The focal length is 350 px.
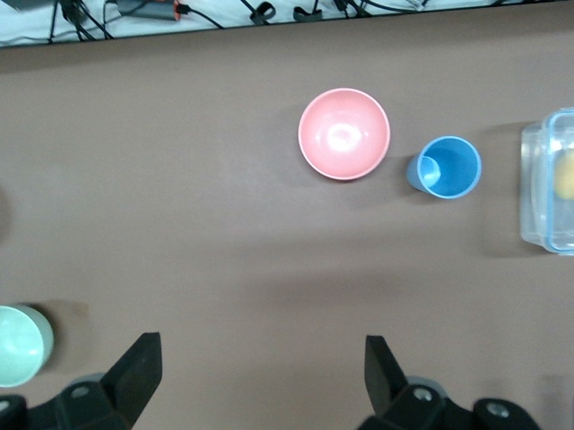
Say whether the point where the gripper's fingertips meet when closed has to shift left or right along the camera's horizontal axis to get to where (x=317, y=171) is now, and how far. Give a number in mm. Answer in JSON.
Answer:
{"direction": "right", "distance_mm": 54}

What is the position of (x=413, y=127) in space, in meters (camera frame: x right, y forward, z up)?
(0.202, 0.564, 0.145)

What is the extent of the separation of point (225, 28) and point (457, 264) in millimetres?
550

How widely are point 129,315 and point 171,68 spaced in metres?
0.431

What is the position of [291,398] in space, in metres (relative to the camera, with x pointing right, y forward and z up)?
(0.003, 0.597, -0.315)

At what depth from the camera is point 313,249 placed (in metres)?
0.582

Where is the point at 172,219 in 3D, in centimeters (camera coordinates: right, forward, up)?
(-19.9, 59.1, -0.6)

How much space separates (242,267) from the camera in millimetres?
589

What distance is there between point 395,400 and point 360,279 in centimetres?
48.8

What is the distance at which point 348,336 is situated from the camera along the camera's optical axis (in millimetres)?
587

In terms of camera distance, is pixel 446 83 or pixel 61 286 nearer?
pixel 446 83

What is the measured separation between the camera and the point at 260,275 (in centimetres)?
58.8

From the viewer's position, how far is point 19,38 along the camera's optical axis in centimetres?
58.7

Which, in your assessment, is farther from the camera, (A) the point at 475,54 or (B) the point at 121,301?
(B) the point at 121,301

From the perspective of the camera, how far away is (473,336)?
57.7 cm

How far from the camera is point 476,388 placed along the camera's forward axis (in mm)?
581

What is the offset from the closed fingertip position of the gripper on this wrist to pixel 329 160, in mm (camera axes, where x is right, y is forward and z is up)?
(75, 391, 149)

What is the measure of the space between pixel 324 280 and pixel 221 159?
267 mm

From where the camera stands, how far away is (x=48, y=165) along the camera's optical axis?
59.6cm

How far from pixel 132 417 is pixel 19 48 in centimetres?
71.5

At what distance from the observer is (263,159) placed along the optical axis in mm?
579

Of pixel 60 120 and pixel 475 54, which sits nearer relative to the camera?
pixel 475 54

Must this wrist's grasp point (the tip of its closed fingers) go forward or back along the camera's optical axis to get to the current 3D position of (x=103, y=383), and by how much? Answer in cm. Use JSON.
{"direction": "back", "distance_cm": 5.1}

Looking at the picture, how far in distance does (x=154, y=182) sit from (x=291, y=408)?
0.455m

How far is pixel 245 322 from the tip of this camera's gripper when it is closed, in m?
0.452
